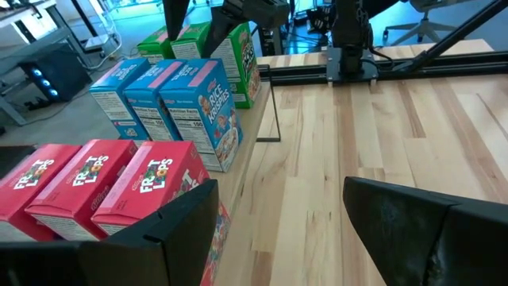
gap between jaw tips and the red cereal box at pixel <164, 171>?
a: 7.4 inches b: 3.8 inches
b
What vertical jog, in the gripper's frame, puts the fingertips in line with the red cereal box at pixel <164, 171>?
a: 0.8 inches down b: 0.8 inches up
a
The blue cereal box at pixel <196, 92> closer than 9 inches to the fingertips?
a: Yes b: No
a
